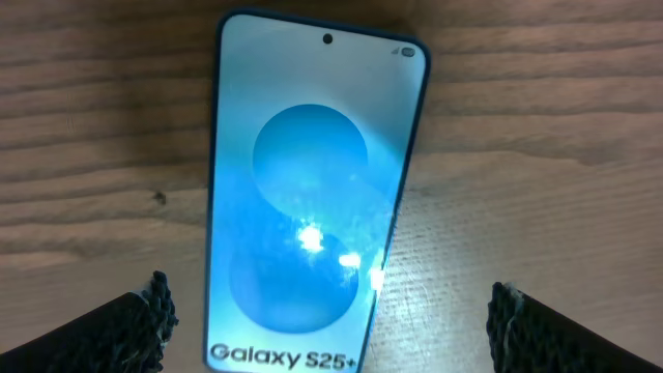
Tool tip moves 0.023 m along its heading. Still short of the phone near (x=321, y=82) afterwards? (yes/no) yes
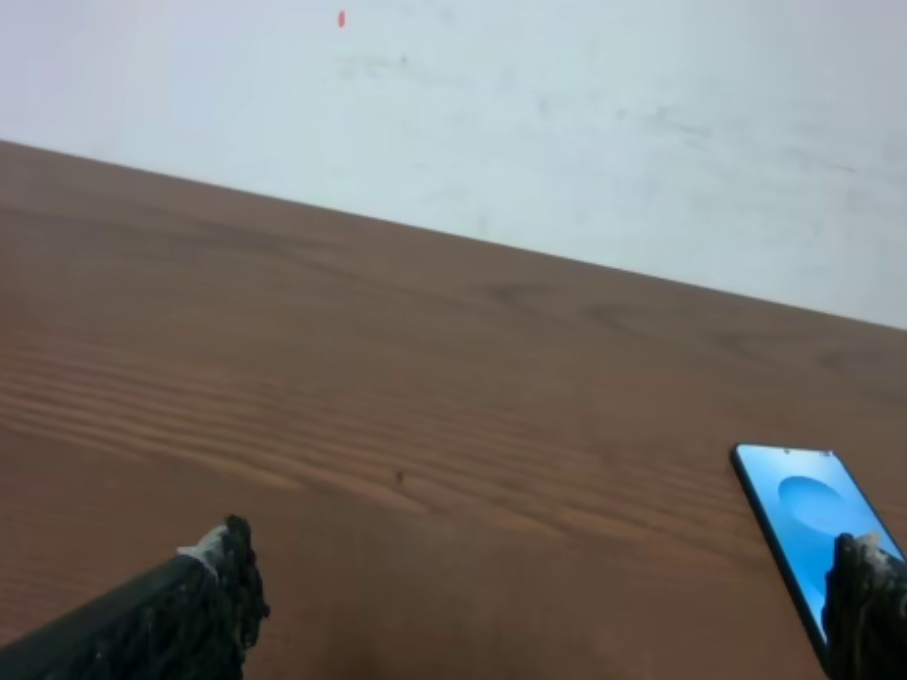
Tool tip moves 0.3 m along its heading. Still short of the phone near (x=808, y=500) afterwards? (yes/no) no
